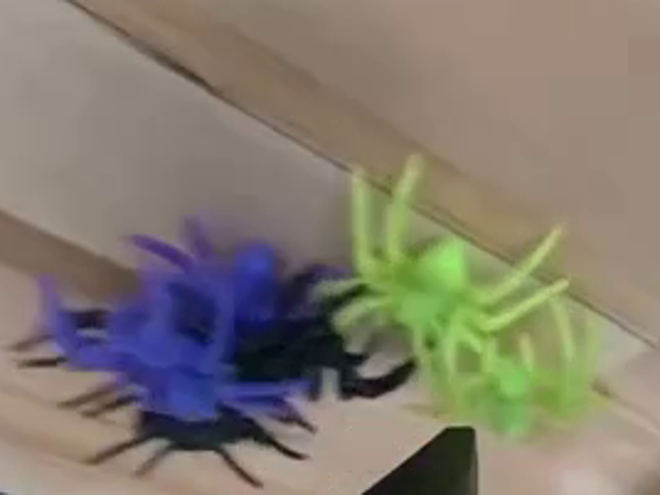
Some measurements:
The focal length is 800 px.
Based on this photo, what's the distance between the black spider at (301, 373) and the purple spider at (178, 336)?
It comes to 16 mm.
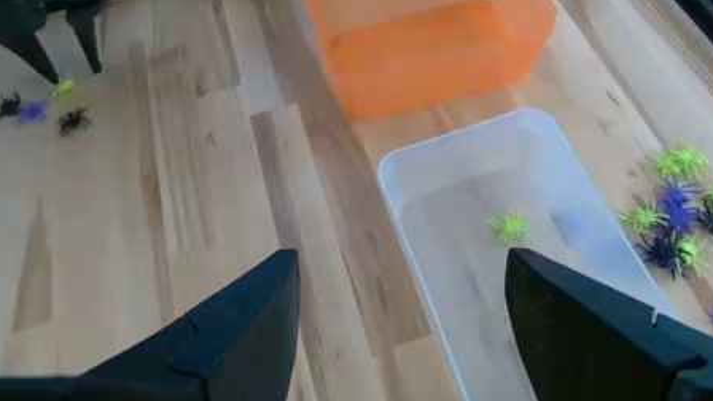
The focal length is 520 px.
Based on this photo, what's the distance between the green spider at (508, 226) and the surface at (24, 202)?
It comes to 407 mm.
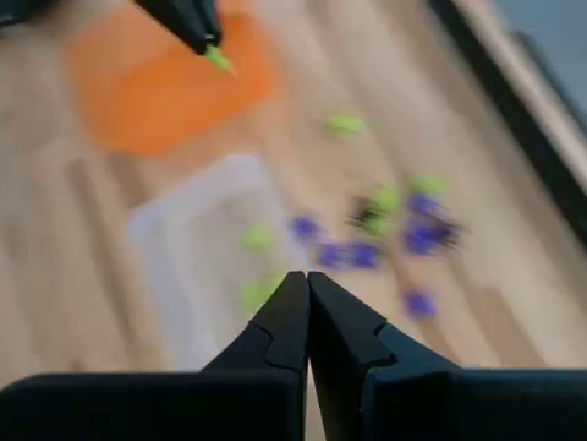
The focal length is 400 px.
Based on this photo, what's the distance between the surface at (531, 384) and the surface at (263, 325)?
It comes to 46 mm.
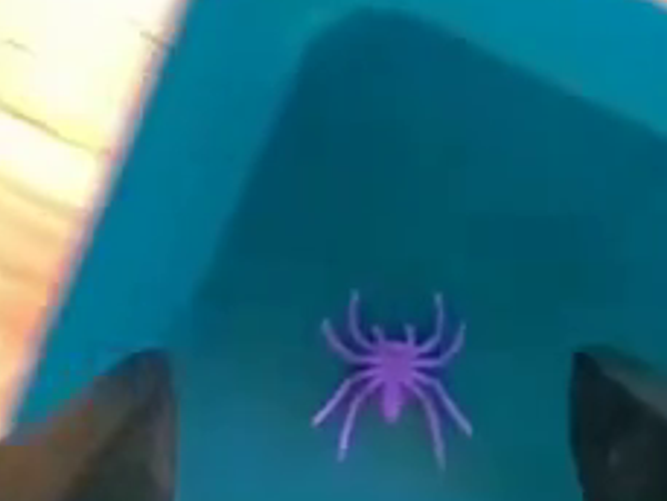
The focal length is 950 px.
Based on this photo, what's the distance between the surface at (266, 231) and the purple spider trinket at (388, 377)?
It comes to 37 mm.
